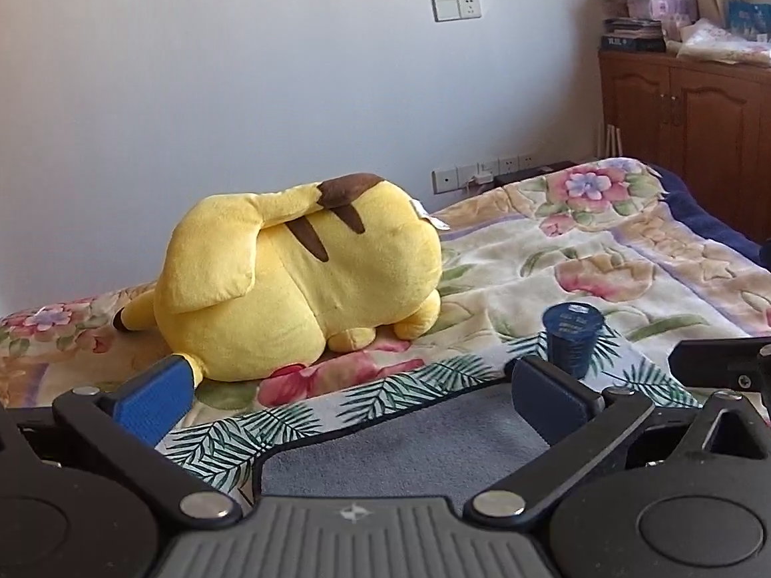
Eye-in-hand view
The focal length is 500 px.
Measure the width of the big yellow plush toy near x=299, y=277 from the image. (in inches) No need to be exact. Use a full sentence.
Side to side, the width of the big yellow plush toy near x=299, y=277 is about 9 in.
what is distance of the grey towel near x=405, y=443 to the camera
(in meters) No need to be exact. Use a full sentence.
The grey towel near x=405, y=443 has a depth from the camera of 0.44 m.
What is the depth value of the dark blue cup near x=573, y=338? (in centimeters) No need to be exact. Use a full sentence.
The distance from the camera to the dark blue cup near x=573, y=338 is 45 cm.
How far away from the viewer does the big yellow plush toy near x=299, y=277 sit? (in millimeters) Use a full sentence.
The big yellow plush toy near x=299, y=277 is at a depth of 603 mm.
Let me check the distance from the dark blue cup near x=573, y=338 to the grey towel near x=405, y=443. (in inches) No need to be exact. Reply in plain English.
Straight-line distance, the dark blue cup near x=573, y=338 to the grey towel near x=405, y=443: 8 in.
